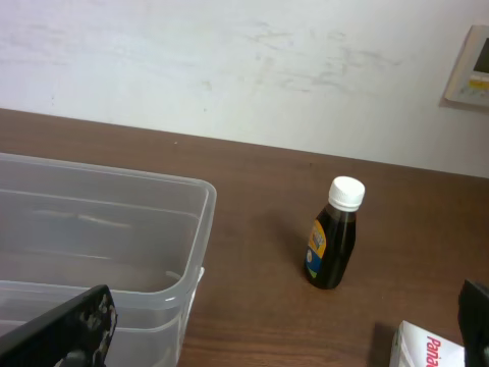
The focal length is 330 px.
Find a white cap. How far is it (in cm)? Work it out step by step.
Pixel: (348, 189)
Opposite edges: (330, 188), (362, 199)
Apparent size = sqrt((362 - 330)^2 + (199 - 188)^2) = 34 px
Physical size: about 2.9 cm
Distance from the camera = focal length * physical size / apparent size = 330 * 2.9 / 34 = 28.1 cm
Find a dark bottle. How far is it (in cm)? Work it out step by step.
Pixel: (332, 236)
Opposite edges: (314, 225), (353, 239)
Apparent size = sqrt((353 - 314)^2 + (239 - 225)^2) = 41 px
Physical size: about 3.9 cm
Distance from the camera = focal length * physical size / apparent size = 330 * 3.9 / 41 = 31.4 cm
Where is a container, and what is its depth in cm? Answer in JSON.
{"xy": [65, 227], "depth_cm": 29.6}
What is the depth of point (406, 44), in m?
0.564
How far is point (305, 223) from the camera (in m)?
0.433
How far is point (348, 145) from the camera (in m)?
0.652
